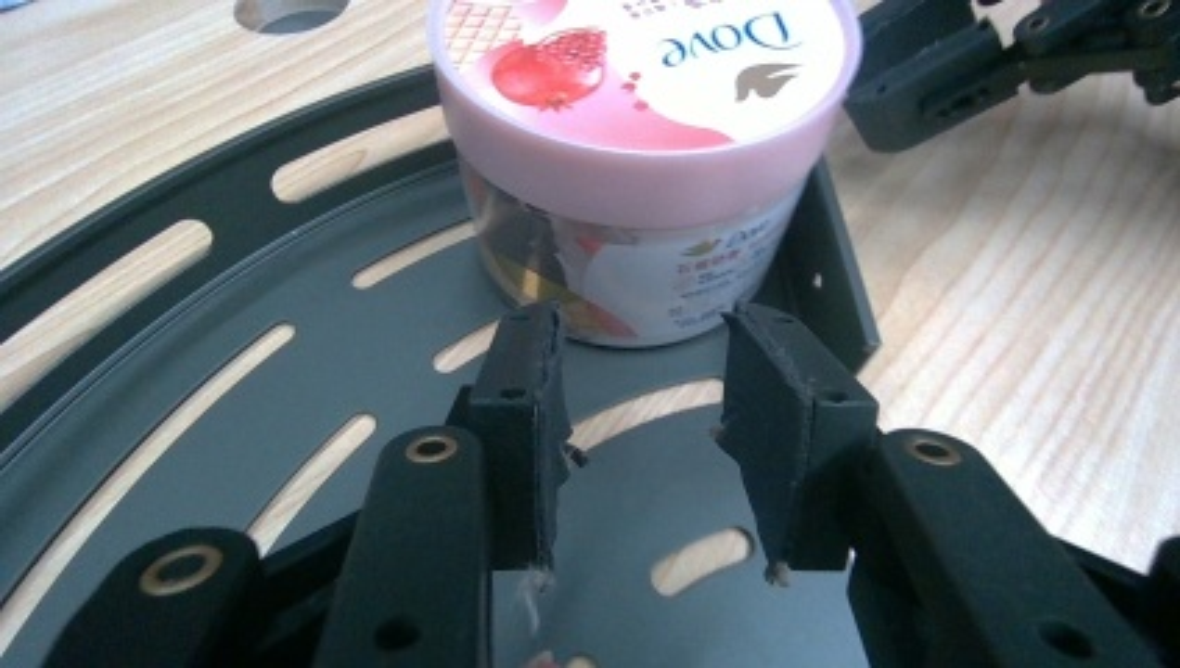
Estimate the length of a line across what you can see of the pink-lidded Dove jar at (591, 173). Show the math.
Real size ≈ 7.8 cm
Endpoints: (463, 173), (808, 173)
Apparent size = 808 − 463 = 345 px
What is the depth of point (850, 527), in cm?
7.8
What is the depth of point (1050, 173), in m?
0.215
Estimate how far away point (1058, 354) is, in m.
0.174
